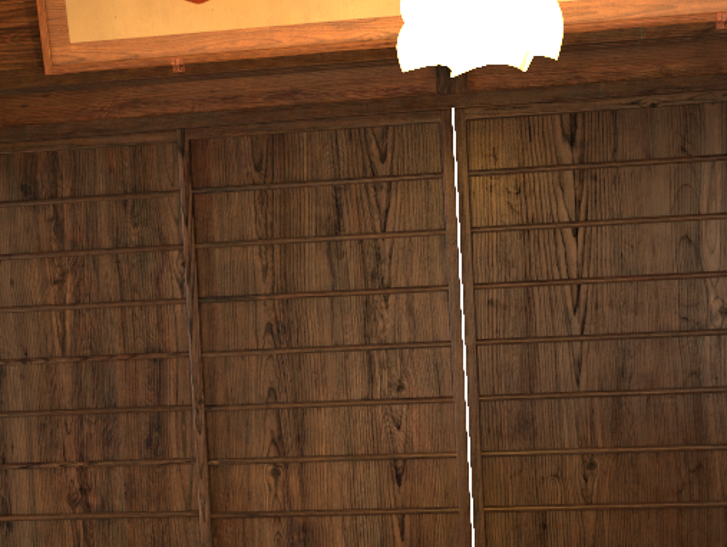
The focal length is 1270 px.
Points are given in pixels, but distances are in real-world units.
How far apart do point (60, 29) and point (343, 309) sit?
61.0 inches

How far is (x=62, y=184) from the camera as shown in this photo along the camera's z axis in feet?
15.0

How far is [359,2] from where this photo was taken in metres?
3.19

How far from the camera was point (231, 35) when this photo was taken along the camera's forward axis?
3235mm

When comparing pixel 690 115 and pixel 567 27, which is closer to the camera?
pixel 567 27

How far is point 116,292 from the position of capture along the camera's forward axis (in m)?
4.55

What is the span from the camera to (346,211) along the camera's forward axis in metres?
4.42

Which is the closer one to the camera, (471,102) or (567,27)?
(567,27)

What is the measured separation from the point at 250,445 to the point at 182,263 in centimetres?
69

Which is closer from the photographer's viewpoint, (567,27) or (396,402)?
(567,27)

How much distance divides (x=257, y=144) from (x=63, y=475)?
140 centimetres

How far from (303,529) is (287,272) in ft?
2.98

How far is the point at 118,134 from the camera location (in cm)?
453

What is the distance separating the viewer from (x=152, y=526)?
455 cm

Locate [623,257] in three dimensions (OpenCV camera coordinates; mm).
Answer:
(869, -51, 4327)

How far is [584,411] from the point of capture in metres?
4.35

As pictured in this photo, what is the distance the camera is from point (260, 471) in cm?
447

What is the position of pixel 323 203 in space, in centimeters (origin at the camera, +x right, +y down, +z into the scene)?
(-14, -24, 443)

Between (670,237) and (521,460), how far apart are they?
90cm

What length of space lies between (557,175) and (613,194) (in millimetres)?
196

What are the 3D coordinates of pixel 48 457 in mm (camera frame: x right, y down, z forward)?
(-1158, 673, 4589)
